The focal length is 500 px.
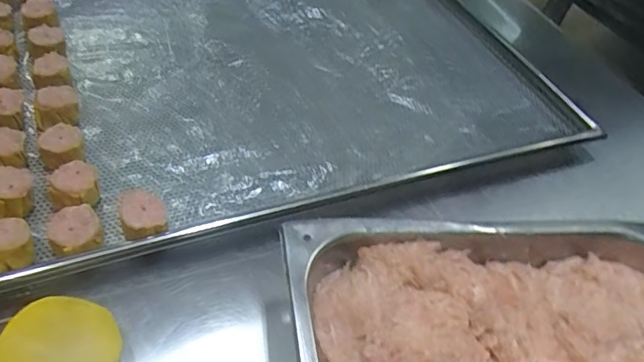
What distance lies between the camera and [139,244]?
366 mm

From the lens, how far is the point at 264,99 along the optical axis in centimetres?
53.9

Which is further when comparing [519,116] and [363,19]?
[363,19]

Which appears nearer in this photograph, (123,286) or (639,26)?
(123,286)

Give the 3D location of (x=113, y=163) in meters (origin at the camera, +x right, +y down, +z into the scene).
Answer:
(-0.191, -0.016, 0.436)

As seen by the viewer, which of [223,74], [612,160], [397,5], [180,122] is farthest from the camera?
[397,5]

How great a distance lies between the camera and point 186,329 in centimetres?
36.3

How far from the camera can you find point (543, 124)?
0.596 m

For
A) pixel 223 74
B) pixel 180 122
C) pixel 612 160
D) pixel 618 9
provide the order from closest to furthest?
pixel 180 122 < pixel 223 74 < pixel 612 160 < pixel 618 9

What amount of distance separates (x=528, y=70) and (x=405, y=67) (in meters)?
0.161

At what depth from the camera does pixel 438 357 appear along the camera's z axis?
32.5 centimetres

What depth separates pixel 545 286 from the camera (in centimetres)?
39.1

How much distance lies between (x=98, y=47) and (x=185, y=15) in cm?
12.7

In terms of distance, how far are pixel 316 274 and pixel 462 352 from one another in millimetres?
106

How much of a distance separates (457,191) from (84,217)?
1.138 ft

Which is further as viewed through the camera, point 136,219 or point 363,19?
point 363,19

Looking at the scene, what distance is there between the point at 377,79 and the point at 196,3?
257 mm

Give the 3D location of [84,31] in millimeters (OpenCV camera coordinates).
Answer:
(-283, -179, 557)

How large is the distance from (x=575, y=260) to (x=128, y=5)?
1.798ft

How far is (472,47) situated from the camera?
686 millimetres

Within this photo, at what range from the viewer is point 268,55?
1.957 feet

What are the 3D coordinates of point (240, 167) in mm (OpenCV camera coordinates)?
(-76, -13, 456)

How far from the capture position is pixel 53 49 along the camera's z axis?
0.481m
